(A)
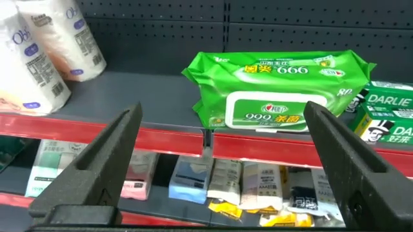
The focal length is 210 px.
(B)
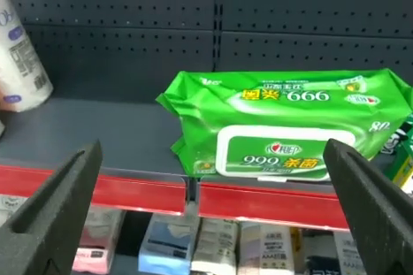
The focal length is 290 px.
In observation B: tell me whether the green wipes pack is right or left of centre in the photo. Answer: right
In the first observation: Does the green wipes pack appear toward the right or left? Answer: right
